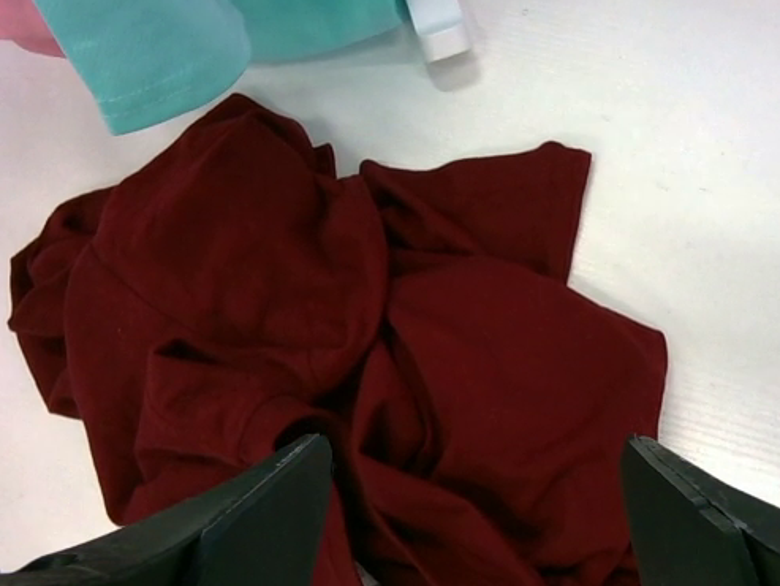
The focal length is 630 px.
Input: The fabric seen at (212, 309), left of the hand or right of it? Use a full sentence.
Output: Measured against the claw, the fabric seen at (212, 309) lies left.
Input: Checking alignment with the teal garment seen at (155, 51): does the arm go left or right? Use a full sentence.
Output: Relative to my fingers, the teal garment seen at (155, 51) is on my left.
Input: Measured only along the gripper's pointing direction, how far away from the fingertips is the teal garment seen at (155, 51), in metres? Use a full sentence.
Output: Counting only the direction the gripper points, the teal garment seen at (155, 51) is ahead of the jaw tips by 0.141 metres.
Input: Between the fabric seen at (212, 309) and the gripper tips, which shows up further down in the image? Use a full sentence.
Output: In the image, the gripper tips appear further down.
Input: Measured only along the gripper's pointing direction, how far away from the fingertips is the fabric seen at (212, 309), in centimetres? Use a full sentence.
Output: Ignoring sideways offset, the fabric seen at (212, 309) is ahead of the fingertips along the tool axis by 13.6 centimetres.
